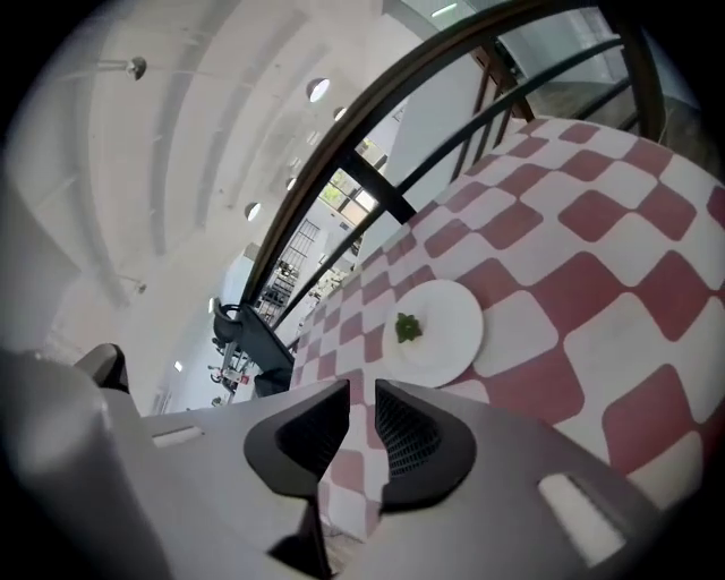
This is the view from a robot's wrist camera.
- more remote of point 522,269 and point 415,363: point 415,363
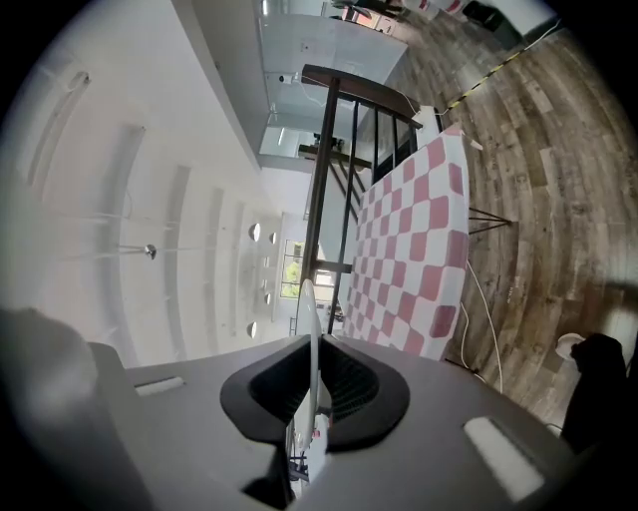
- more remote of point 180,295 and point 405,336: point 180,295
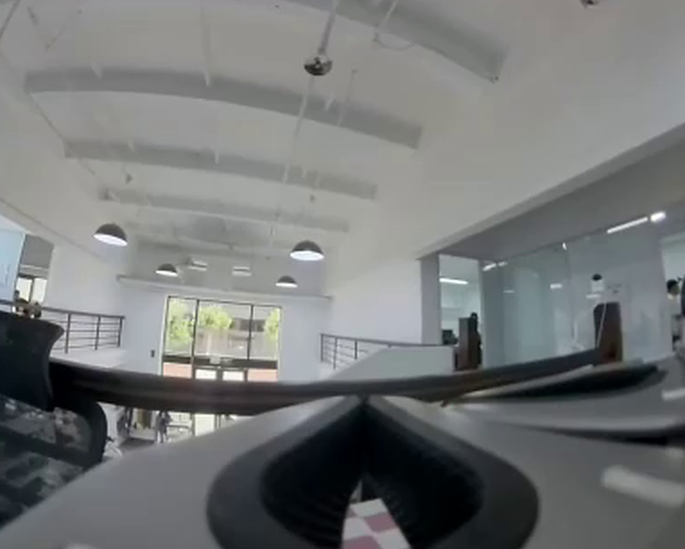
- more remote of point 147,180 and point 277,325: point 277,325
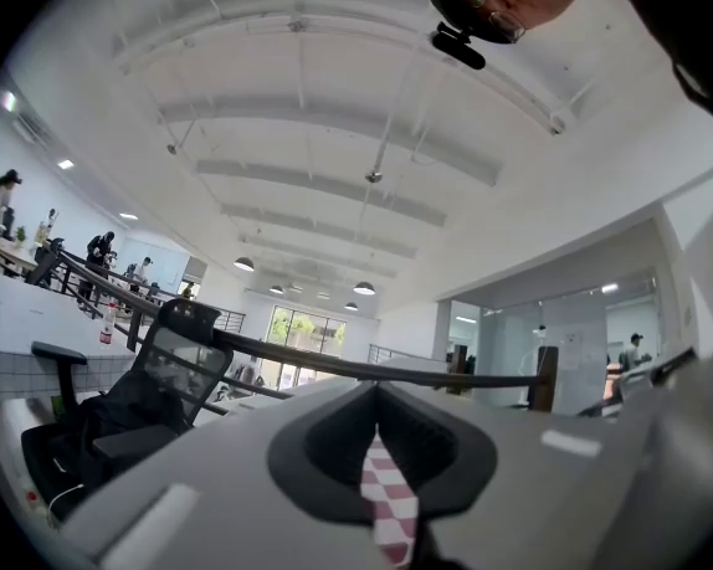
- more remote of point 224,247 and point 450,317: point 224,247
